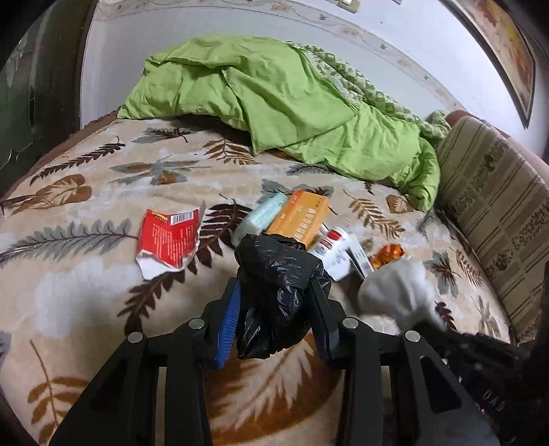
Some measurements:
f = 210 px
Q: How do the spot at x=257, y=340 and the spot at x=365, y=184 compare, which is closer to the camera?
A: spot at x=257, y=340
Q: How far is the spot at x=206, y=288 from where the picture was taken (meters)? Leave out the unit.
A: 0.190
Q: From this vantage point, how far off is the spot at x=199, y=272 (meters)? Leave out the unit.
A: 0.201
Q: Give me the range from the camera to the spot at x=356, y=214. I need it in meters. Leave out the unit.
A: 0.392
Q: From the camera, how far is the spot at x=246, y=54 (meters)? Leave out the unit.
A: 0.381
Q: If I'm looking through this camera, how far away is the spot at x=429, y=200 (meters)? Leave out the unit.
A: 0.533
